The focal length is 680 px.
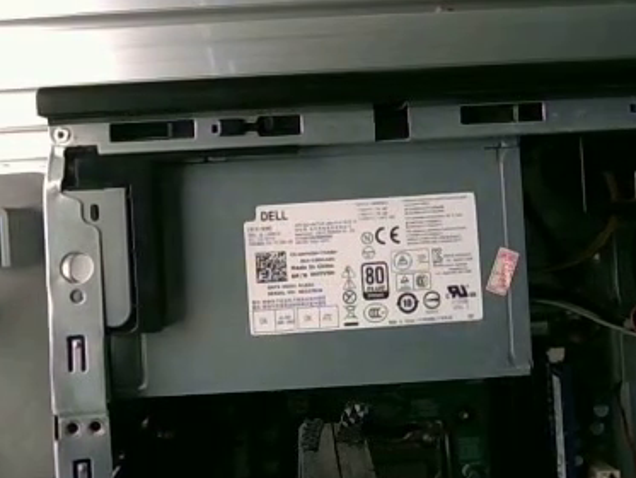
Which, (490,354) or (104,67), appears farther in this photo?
(104,67)

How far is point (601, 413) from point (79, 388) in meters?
0.278

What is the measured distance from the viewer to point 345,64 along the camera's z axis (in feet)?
1.236

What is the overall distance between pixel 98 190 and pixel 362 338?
9.8 centimetres

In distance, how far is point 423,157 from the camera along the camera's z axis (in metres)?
0.225

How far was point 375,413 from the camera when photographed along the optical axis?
37.2cm

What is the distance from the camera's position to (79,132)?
0.208m

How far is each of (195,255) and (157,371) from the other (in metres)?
0.040

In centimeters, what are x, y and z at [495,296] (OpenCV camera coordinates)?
(5.9, 1.9, 22.9)

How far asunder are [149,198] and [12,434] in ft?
0.748

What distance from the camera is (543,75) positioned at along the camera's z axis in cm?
21.5

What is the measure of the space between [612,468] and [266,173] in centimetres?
27.1

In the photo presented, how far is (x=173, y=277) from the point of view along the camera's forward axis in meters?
0.221

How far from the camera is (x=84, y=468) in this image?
0.210m

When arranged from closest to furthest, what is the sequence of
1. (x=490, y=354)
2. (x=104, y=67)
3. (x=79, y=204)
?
(x=79, y=204) < (x=490, y=354) < (x=104, y=67)

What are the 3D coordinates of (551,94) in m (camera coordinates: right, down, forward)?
(0.075, -0.046, 0.216)

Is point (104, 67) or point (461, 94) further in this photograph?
point (104, 67)

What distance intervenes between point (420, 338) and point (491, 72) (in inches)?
3.52

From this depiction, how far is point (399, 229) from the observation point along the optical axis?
22.6cm

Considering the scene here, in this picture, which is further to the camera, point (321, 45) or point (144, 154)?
point (321, 45)

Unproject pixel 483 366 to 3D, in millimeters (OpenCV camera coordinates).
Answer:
(55, 42, 230)

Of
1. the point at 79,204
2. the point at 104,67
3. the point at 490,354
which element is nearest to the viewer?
the point at 79,204

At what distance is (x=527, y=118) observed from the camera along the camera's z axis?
0.218 meters
